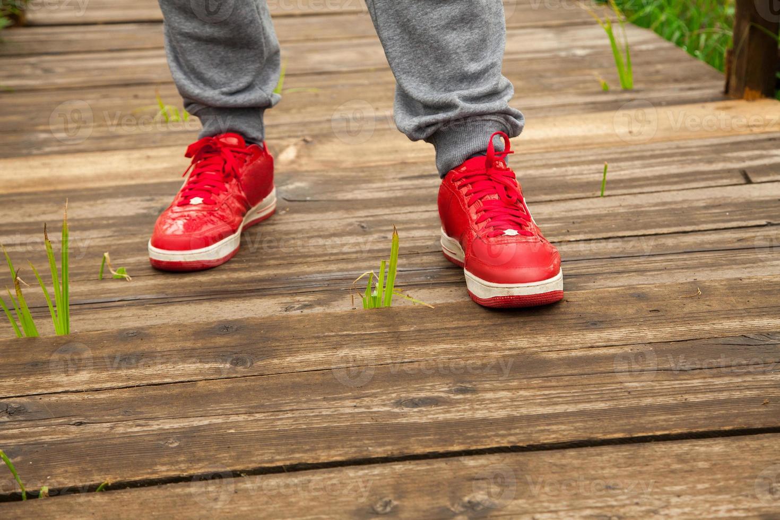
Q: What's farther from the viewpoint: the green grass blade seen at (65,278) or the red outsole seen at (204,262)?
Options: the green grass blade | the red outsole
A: the red outsole
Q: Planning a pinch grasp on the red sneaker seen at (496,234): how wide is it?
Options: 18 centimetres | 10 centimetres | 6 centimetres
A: 10 centimetres
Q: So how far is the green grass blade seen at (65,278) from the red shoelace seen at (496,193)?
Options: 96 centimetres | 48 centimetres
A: 48 centimetres
